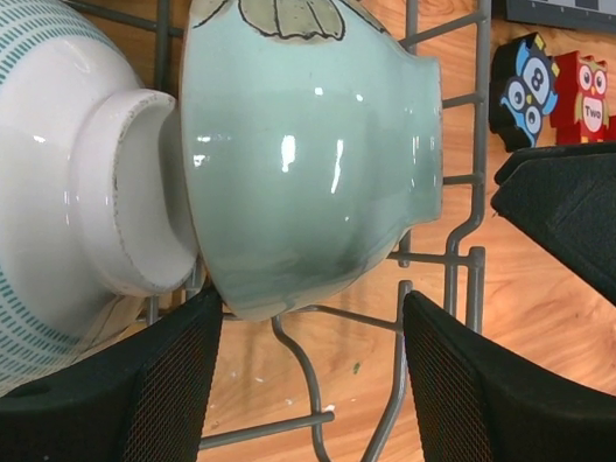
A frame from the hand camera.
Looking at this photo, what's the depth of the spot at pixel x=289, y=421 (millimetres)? about 237 millimetres
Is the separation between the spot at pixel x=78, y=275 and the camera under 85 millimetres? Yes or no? no
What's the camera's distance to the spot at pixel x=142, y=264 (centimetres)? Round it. about 12 centimetres
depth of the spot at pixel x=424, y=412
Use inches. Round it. about 5 inches
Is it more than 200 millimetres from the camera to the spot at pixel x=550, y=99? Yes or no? yes
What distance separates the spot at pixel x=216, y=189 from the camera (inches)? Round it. about 5 inches
